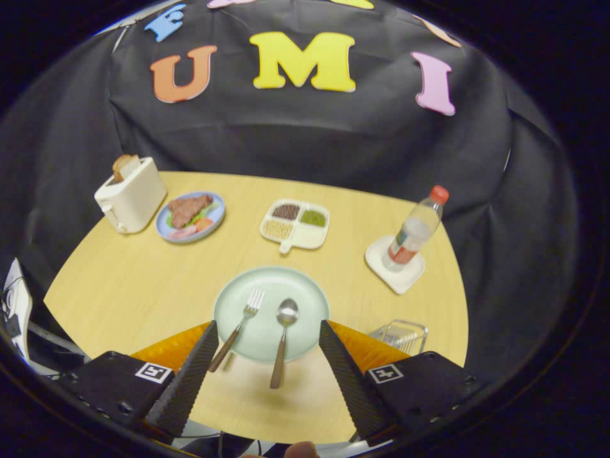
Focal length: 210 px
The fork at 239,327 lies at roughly 28.7cm from the camera.
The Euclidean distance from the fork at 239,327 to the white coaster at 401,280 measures 34.3cm.
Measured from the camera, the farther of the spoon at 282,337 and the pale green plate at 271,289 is the pale green plate.
